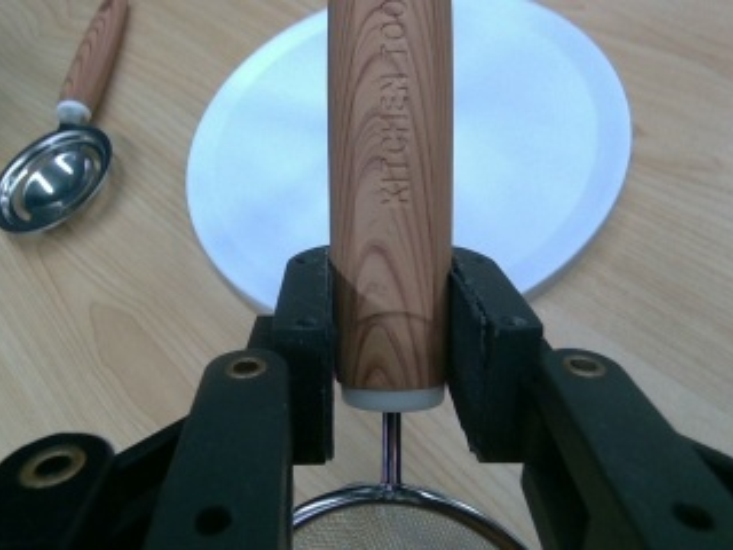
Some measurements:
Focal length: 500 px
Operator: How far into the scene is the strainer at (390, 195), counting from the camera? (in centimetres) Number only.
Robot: 9.3
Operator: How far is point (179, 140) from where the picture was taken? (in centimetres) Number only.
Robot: 27.6
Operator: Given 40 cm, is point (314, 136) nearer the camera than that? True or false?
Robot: true
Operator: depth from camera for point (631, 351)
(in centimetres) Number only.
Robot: 18.1
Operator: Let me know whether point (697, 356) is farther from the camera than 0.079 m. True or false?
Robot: true
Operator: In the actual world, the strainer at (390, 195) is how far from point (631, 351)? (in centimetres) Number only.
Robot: 13.4
